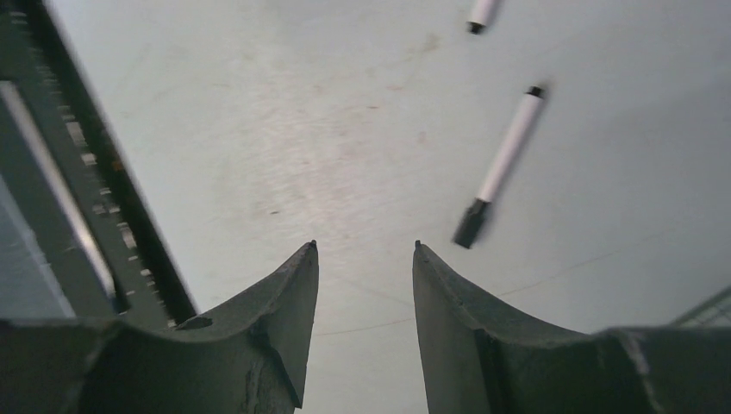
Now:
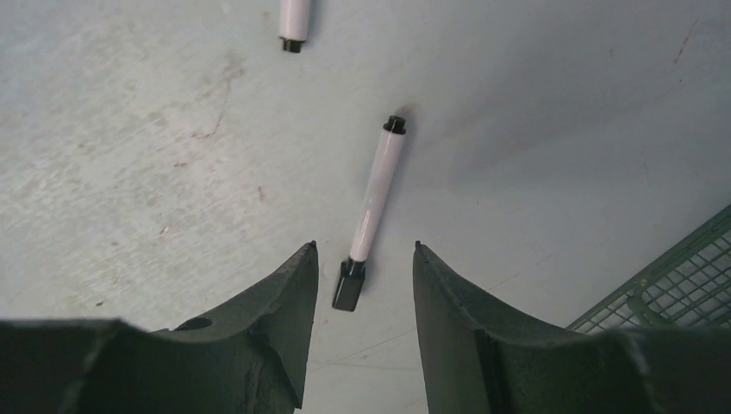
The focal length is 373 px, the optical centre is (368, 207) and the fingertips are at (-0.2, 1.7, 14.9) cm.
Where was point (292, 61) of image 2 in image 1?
[471, 42]
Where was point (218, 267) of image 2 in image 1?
[370, 196]
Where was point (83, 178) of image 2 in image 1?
[307, 109]
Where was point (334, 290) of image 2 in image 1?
[456, 229]
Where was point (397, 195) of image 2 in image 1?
[527, 150]
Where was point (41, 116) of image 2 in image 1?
[301, 64]
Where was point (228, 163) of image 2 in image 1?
[405, 110]
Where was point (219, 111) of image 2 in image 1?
[411, 72]
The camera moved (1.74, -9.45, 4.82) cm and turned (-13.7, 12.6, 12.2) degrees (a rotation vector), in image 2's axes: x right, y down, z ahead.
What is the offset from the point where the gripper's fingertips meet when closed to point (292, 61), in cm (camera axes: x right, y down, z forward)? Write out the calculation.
Match in image 1: (471, 42)
Lens distortion: small
Corrected for the turn = (471, 42) rotated by (13.7, -12.6, -12.2) degrees = (344, -85)
Disparity in y = -85 - 61 = -146 px
Pixels from centre = -85 - 207 = -292 px
Depth = (focal length * move down - pixels from centre * move ahead) / disparity = (373 * (-9.45) - (-292) * 4.82) / (-146) = (-3524.85 - (-1407.44)) / (-146) = -2117.41 / (-146) = 14.5 cm
Right of the camera = (x - centre x) * depth / focal length = (292 - 368) * 14.5 / 373 = -3.0 cm
Down from the camera = (y - centre y) * depth / focal length = (61 - 207) * 14.5 / 373 = -5.7 cm
From the fingertips = (right, down, depth) - fingertips = (-3.0, -5.7, 14.5) - (-0.2, 1.7, 14.9) = (-2.8, -7.4, -0.4) cm
Between the fingers? no
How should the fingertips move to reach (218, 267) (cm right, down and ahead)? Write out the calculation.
Match in image 1: (370, 196)
Lens distortion: small
Corrected for the turn = (370, 196) rotated by (13.7, -12.6, -12.2) degrees = (273, 112)
Disparity in y = 112 - 267 = -155 px
Pixels from centre = 112 - 207 = -95 px
Depth = (focal length * move down - pixels from centre * move ahead) / disparity = (373 * (-9.45) - (-95) * 4.82) / (-155) = (-3524.85 - (-457.9)) / (-155) = -3066.95 / (-155) = 19.8 cm
Right of the camera = (x - centre x) * depth / focal length = (218 - 368) * 19.8 / 373 = -8.0 cm
Down from the camera = (y - centre y) * depth / focal length = (267 - 207) * 19.8 / 373 = 3.2 cm
From the fingertips = (right, down, depth) - fingertips = (-8.0, 3.2, 19.8) - (-0.2, 1.7, 14.9) = (-7.8, 1.5, 4.9) cm
Between the fingers? no
